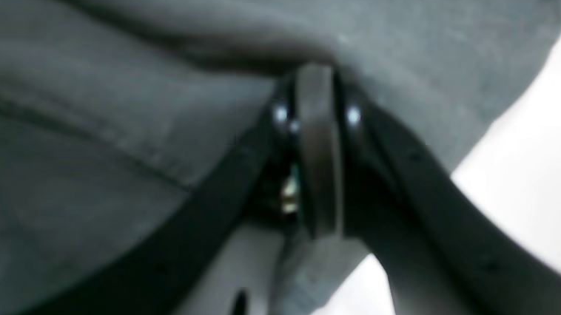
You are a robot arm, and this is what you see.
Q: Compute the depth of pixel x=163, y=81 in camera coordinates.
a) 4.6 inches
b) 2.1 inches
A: a
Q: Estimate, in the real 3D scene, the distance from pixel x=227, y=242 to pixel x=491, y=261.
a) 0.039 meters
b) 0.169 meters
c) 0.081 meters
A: a
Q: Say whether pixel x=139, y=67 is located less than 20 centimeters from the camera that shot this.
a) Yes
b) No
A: a
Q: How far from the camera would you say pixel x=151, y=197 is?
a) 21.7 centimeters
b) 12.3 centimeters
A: b
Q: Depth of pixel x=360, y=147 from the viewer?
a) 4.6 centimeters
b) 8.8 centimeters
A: b
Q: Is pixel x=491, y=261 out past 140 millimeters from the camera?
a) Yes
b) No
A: b
